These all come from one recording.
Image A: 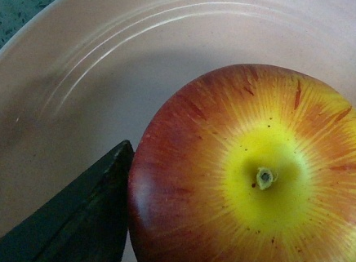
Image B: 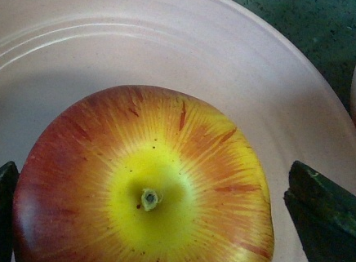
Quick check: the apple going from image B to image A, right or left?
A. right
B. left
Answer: A. right
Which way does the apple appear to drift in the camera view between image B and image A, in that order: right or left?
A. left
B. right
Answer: B. right
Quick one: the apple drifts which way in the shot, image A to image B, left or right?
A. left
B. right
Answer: A. left
